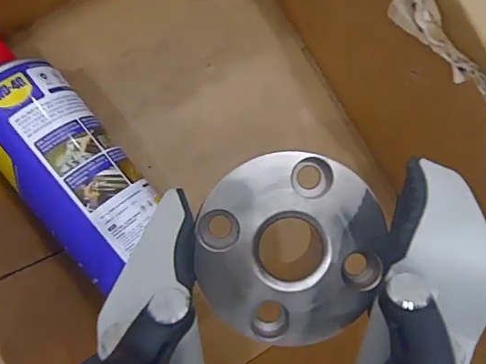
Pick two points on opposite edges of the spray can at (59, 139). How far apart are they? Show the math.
Real size ≈ 6.2 cm
Edge pixels: (9, 182), (93, 112)
Apparent size = √((93 - 9)² + (182 - 112)²) = 109 px
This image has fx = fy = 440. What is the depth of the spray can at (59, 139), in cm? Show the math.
Distance = focal length × real size / apparent size = 440 × 6.2 / 109 = 25.0 cm
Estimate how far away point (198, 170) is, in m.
0.313
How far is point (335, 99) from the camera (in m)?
0.322
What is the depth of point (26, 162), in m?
0.240
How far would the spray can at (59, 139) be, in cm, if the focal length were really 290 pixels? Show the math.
Distance = focal length × real size / apparent size = 290 × 6.2 / 109 = 16.5 cm
